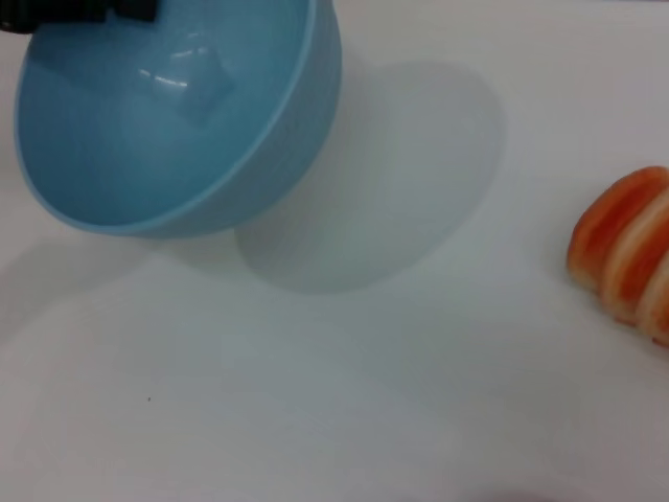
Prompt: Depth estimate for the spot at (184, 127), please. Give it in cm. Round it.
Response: 33 cm

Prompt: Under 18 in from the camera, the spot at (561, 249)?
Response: yep

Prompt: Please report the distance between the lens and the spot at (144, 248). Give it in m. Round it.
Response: 0.38 m

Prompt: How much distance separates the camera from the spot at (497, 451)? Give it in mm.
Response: 253 mm

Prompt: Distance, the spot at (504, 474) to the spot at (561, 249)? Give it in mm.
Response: 97 mm

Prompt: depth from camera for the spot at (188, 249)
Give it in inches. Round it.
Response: 14 in

